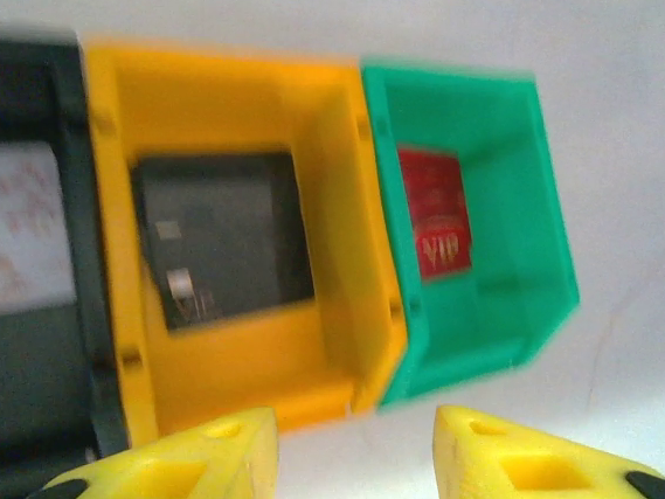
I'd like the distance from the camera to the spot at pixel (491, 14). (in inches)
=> 14.9 in
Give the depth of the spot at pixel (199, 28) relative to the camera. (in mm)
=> 276 mm
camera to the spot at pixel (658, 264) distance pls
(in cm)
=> 41.9 cm
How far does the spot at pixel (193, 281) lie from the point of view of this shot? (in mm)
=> 247 mm
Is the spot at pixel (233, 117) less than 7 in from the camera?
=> No
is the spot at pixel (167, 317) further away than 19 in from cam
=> No
